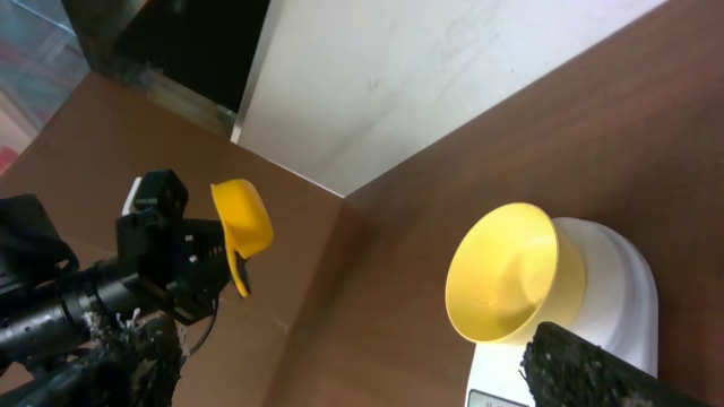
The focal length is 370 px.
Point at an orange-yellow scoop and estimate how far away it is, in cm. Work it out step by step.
Position in the image: (238, 201)
Endpoints: (225, 241), (272, 230)
Span in pixels = √((272 − 225)² + (241 − 230)²) = 48 px
Physical span ≈ 3.7 cm
Depth = focal length × physical span ÷ span in pixels = 370 × 3.7 ÷ 48 = 28.5 cm
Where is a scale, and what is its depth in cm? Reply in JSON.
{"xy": [614, 322], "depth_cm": 24.5}
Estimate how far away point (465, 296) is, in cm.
34.1
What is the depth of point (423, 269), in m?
0.558
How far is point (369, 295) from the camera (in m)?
0.682
